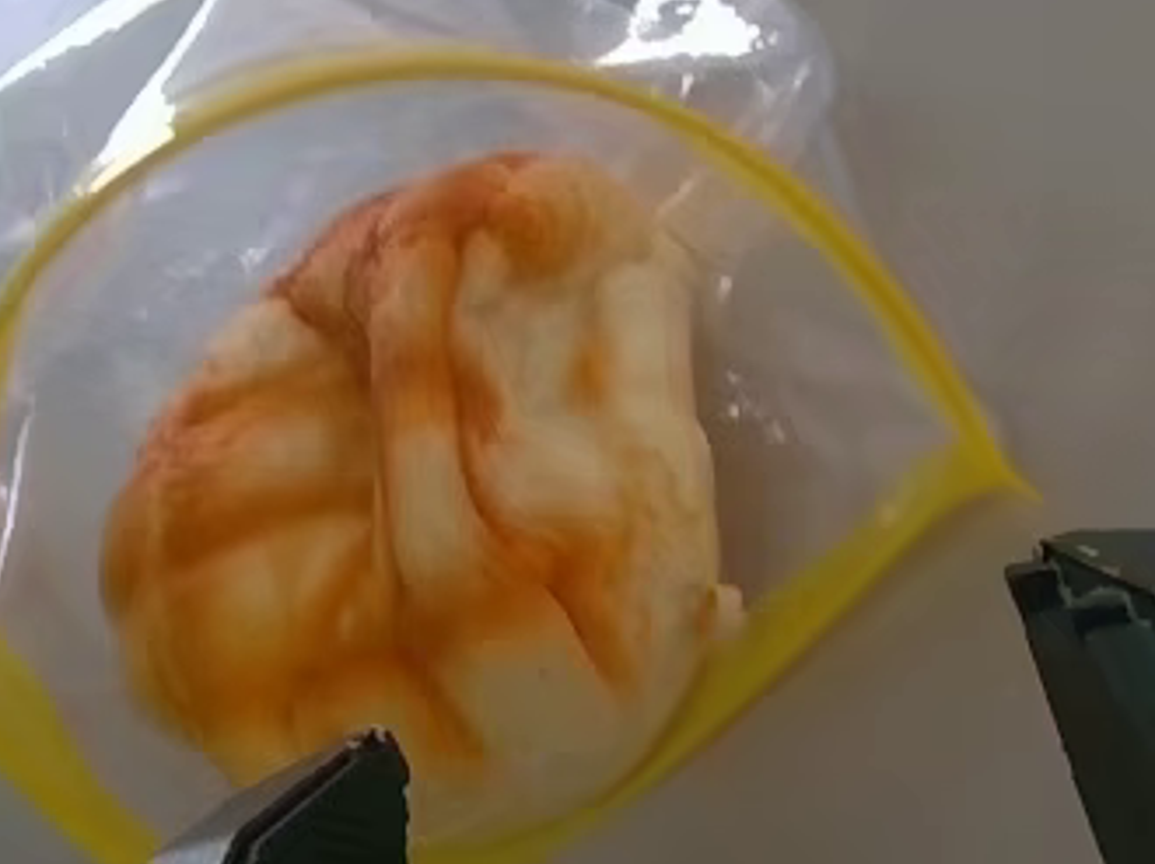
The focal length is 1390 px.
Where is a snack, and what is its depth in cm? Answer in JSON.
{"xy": [421, 515], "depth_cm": 16.2}
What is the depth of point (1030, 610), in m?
0.092
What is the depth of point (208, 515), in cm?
16.8
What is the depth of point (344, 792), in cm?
9.4
